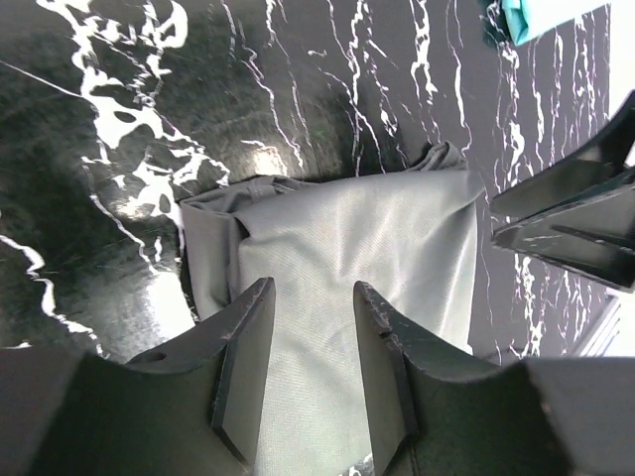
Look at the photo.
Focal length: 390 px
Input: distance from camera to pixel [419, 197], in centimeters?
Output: 26.0 cm
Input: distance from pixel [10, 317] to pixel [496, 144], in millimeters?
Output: 385 mm
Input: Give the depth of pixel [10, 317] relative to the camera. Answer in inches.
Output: 6.2 in
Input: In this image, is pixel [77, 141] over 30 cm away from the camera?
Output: no
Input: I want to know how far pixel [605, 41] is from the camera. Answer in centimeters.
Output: 49.0 cm
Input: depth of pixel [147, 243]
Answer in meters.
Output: 0.188 m
